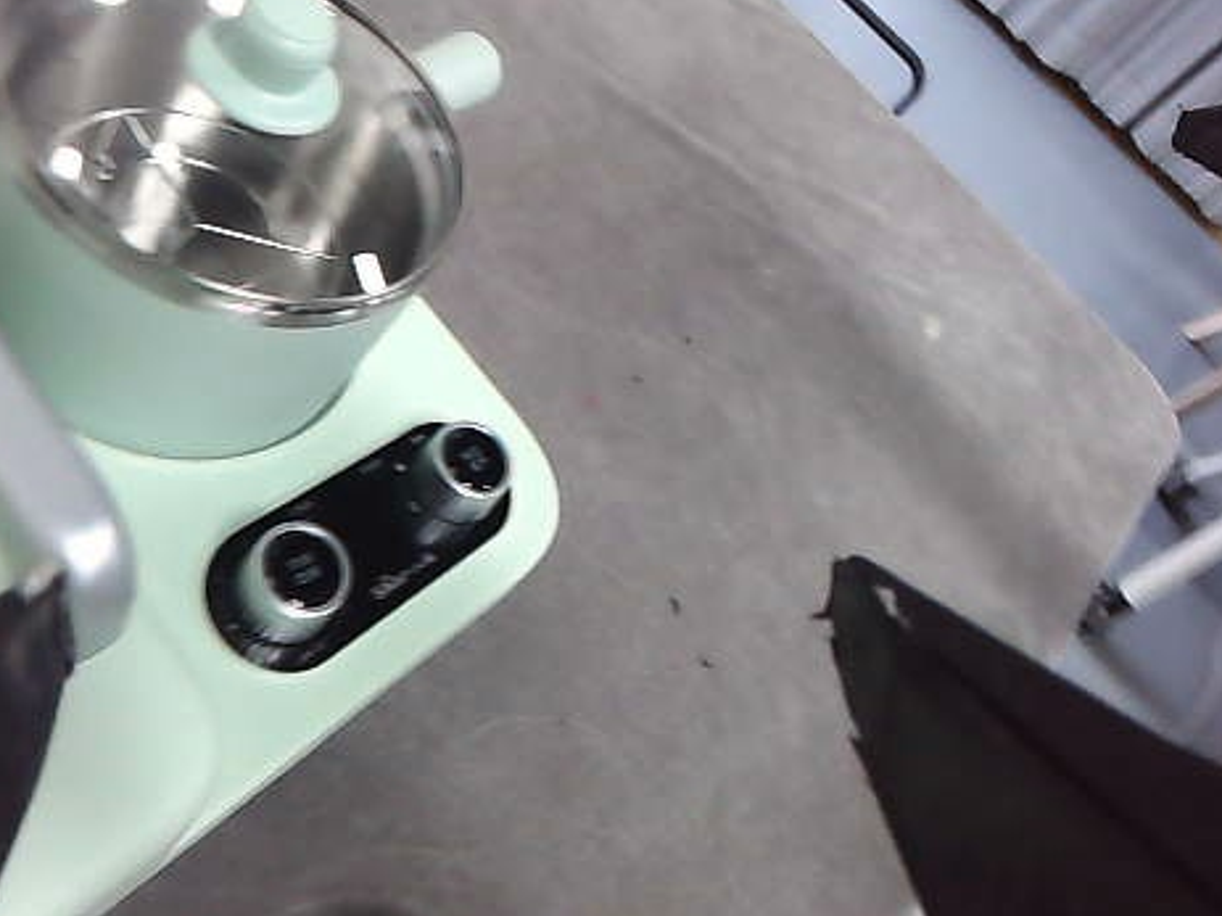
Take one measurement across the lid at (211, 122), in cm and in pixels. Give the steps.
Physical size ≈ 15.2 cm
Endpoints: (9, 2), (430, 254)
Size in the image = sqrt((430 - 9)^2 + (254 - 2)^2) = 491 px
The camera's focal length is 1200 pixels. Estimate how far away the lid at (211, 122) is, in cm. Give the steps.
Depth = focal length * physical size / size in the image = 1200 * 15.2 / 491 = 37.1 cm
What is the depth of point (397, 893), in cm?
40.9
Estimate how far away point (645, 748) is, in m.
0.486
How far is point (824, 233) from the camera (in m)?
0.776
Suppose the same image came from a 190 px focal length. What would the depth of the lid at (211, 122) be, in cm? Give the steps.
Depth = focal length * physical size / size in the image = 190 * 15.2 / 491 = 5.9 cm
